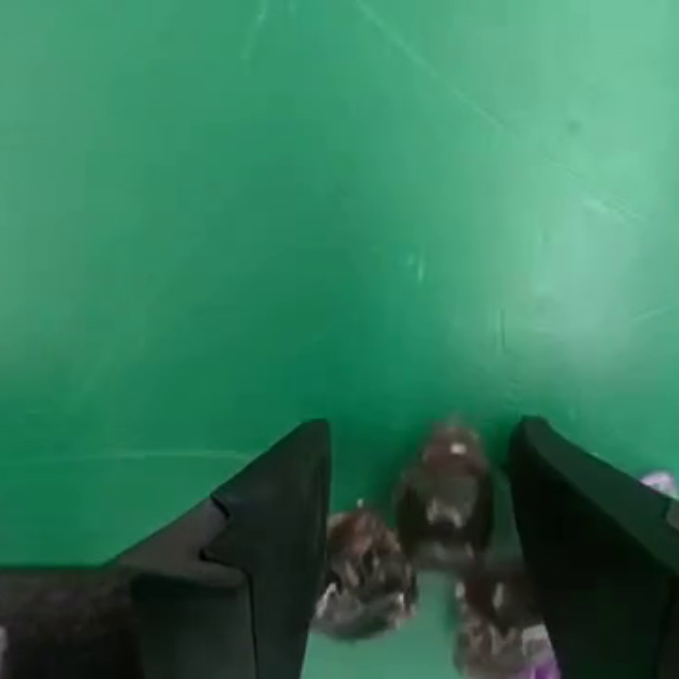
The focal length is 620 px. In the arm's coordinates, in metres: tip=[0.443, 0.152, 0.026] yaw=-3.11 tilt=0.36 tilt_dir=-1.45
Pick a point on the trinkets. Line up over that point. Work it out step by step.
Trinkets: at (442, 495)
Going straight down, the gripper lands at: (423, 446)
Gap right in the image ≈ 0.004 m
Gap up in the image ≈ -0.008 m
Image right, in the arm's axes = (cos(yaw), sin(yaw)) = (cos(-3.11), sin(-3.11)) = (-1.000, -0.032)
Image up, in the arm's axes = (-sin(yaw), cos(yaw)) = (0.032, -1.000)
Move = gap right * image right + gap up * image up = 0.004 * (-1.000, -0.032) + (-0.008) * (0.032, -1.000) = (-0.004, 0.008) m
Target = tip + move = (0.443, 0.152) + (-0.004, 0.008) = (0.439, 0.160) m
Length of the move = sqrt((-0.004)^2 + 0.008^2) = 0.009 m
Lined up already (within 0.02 m)? 0.009 < 0.02, so yes
